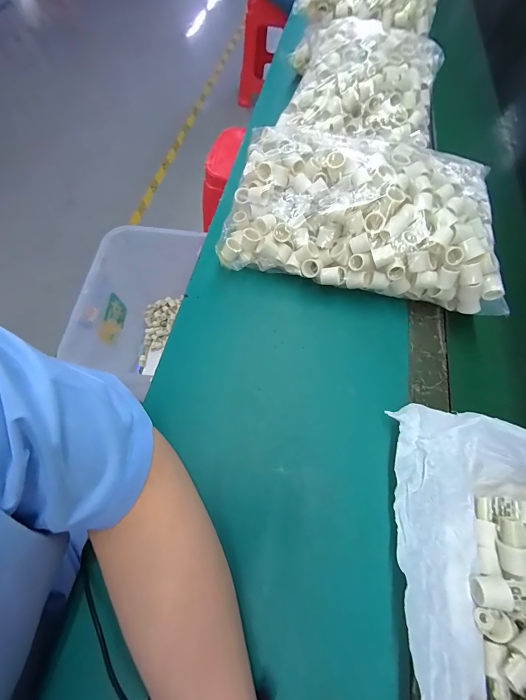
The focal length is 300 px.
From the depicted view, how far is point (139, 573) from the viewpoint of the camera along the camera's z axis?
22.7 centimetres

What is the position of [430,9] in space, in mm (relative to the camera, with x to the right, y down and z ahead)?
(317, -647, 578)

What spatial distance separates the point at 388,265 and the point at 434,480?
24.0 centimetres

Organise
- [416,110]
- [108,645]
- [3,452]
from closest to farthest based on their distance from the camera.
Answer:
[3,452] < [108,645] < [416,110]

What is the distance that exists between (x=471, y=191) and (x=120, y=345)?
1.064 metres

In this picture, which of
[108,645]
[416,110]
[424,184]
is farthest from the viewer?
[416,110]

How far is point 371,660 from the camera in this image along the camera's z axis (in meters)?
0.260

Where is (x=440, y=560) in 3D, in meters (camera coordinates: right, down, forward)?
(0.160, 0.190, 0.274)

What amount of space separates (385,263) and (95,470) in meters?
0.358

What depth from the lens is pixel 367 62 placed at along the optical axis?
485 millimetres

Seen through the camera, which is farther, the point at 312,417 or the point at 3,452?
the point at 312,417

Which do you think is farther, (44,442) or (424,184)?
(424,184)

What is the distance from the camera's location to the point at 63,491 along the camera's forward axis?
19.1 cm

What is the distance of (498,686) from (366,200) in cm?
46.6

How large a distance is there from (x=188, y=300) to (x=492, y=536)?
16.48 inches

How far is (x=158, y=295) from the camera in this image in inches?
43.84

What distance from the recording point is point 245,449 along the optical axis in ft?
1.144

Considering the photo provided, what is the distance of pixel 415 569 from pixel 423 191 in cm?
39.8

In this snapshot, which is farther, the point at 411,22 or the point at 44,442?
the point at 411,22

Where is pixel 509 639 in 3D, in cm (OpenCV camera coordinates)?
(19.9, 23.4, 24.6)

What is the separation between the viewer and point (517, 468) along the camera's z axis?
0.309m

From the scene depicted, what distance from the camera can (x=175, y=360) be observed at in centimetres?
38.1

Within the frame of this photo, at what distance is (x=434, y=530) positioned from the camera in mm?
285
